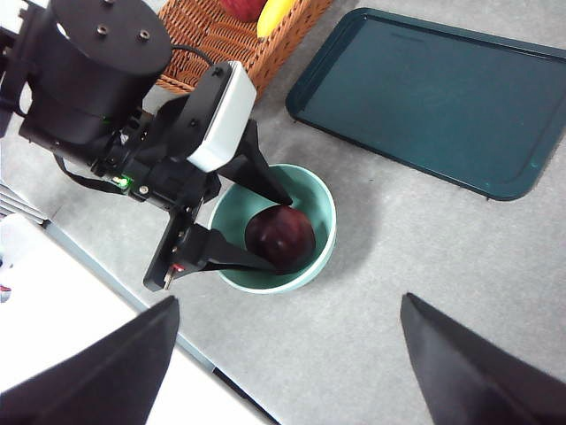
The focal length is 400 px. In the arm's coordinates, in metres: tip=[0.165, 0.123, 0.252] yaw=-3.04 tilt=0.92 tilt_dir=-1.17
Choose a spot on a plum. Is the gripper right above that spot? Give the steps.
Plum: at (280, 238)
Going straight down, the gripper lands at: (394, 381)
Error right in the picture ≈ -0.073 m
Error up in the picture ≈ 0.105 m
Picture right, in the arm's axes = (cos(yaw), sin(yaw)) = (cos(-3.04), sin(-3.04)) = (-0.995, -0.101)
Picture up, in the arm's axes = (-sin(yaw), cos(yaw)) = (0.101, -0.995)
Move = error right × picture right + error up × picture up = -0.073 × (-0.995, -0.101) + 0.105 × (0.101, -0.995) = (0.083, -0.097) m
Target = tip + move = (0.165, 0.123) + (0.083, -0.097) = (0.248, 0.026) m
Length of the move = √(0.083² + (-0.097)²) = 0.128 m
Lined up (within 0.02 m)? 0.128 ≥ 0.02, so no
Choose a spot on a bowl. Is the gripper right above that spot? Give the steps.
Bowl: at (320, 205)
Going straight down, the gripper lands at: (394, 381)
Error right in the picture ≈ -0.046 m
Error up in the picture ≈ 0.148 m
Picture right, in the arm's axes = (cos(yaw), sin(yaw)) = (cos(-3.04), sin(-3.04)) = (-0.995, -0.101)
Picture up, in the arm's axes = (-sin(yaw), cos(yaw)) = (0.101, -0.995)
Move = error right × picture right + error up × picture up = -0.046 × (-0.995, -0.101) + 0.148 × (0.101, -0.995) = (0.061, -0.143) m
Target = tip + move = (0.165, 0.123) + (0.061, -0.143) = (0.226, -0.020) m
Length of the move = √(0.061² + (-0.143)²) = 0.155 m
Lined up (within 0.02 m)? 0.155 ≥ 0.02, so no
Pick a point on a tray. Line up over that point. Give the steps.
Tray: at (433, 97)
Going straight down, the gripper lands at: (394, 381)
Error right in the picture ≈ 0.070 m
Error up in the picture ≈ 0.259 m
Picture right, in the arm's axes = (cos(yaw), sin(yaw)) = (cos(-3.04), sin(-3.04)) = (-0.995, -0.101)
Picture up, in the arm's axes = (-sin(yaw), cos(yaw)) = (0.101, -0.995)
Move = error right × picture right + error up × picture up = 0.070 × (-0.995, -0.101) + 0.259 × (0.101, -0.995) = (-0.043, -0.265) m
Target = tip + move = (0.165, 0.123) + (-0.043, -0.265) = (0.122, -0.142) m
Length of the move = √((-0.043)² + (-0.265)²) = 0.268 m
Lined up before moving (within 0.02 m)? 0.268 ≥ 0.02, so no
